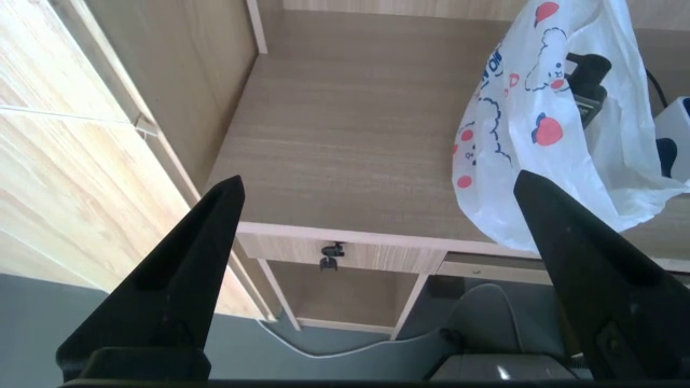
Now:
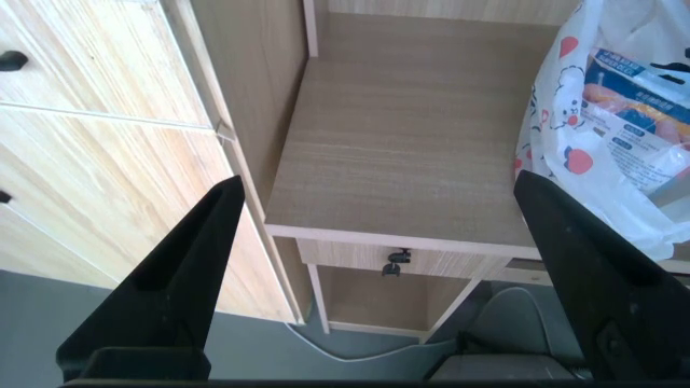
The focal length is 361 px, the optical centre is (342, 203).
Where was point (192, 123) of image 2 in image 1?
[110, 117]
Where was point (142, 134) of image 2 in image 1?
[67, 128]
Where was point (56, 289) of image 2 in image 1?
[30, 288]
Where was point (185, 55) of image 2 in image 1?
[86, 49]
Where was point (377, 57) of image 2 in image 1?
[327, 54]
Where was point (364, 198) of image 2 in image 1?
[296, 192]
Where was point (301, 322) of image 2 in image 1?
[271, 319]
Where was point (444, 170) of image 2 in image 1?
[379, 164]
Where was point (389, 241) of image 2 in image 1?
[318, 234]
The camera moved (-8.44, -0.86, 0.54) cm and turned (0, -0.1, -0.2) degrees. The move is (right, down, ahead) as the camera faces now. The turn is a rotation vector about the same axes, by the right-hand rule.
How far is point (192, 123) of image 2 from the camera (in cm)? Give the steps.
Same point in image 1: (110, 117)
Lens distortion: small
With the camera's turn undone = (110, 117) rotated by (0, 0.1, 0.2) degrees = (111, 116)
Shift in x = 111 - 192 = -81 px
Pixels from centre = 111 - 342 = -231 px
Depth = (focal length × move right - pixels from centre × move ahead) / shift = (361 × (-8.44) - (-231) × 0.54) / (-81) = (-3046.84 - (-124.74)) / (-81) = -2922.1 / (-81) = 36.1 cm
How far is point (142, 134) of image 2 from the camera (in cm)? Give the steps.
Same point in image 1: (67, 128)
Lens distortion: small
With the camera's turn undone = (67, 128) rotated by (0, 0.1, 0.2) degrees = (68, 127)
Shift in x = 68 - 142 = -74 px
Pixels from centre = 68 - 342 = -274 px
Depth = (focal length × move right - pixels from centre × move ahead) / shift = (361 × (-8.44) - (-274) × 0.54) / (-74) = (-3046.84 - (-147.96)) / (-74) = -2898.88 / (-74) = 39.2 cm
